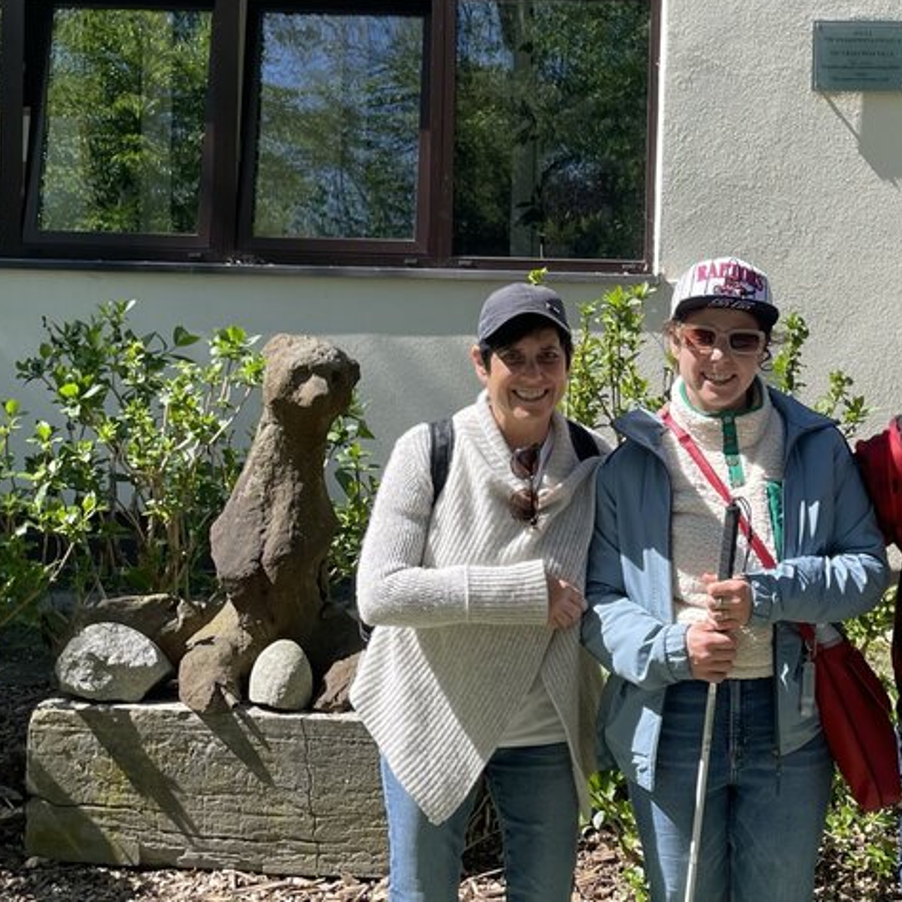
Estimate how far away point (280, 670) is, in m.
3.965
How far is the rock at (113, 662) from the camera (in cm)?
403.9
